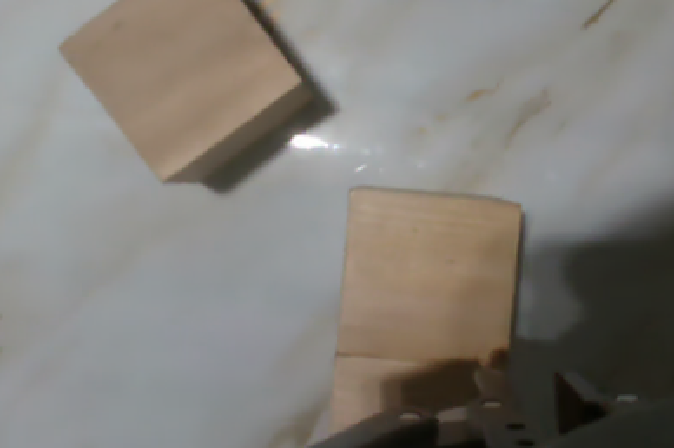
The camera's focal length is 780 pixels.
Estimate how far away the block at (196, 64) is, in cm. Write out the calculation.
Real size ≈ 5.9 cm
Edge pixels: (118, 123), (256, 19)
Size in the image = √((256 - 118)² + (123 - 19)²) = 173 px
Distance = focal length · real size / size in the image = 780 · 5.9 / 173 = 26.6 cm
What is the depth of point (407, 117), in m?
0.329
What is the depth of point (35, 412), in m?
0.331
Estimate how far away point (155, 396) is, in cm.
33.2
